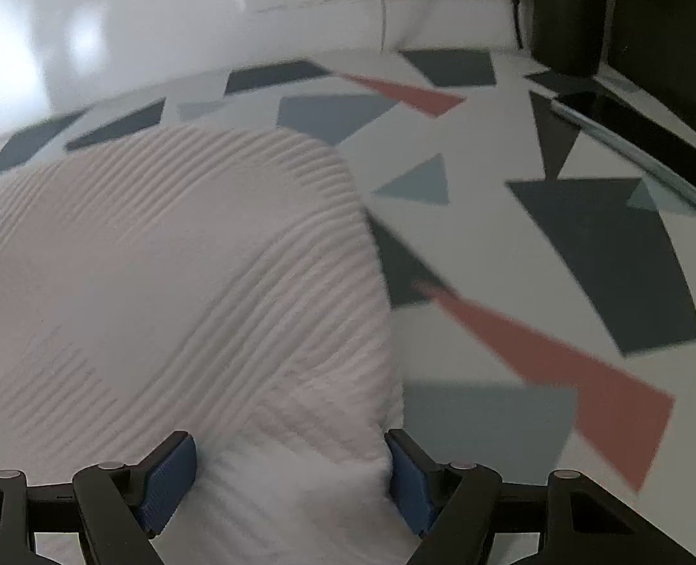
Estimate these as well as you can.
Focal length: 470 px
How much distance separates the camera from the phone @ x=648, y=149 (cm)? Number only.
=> 31.4
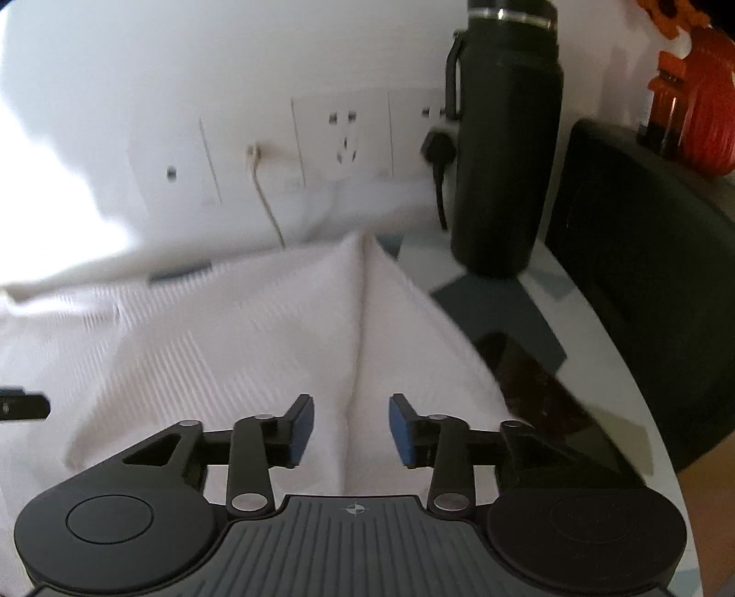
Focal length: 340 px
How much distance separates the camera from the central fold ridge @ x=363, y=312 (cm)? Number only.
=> 26.2
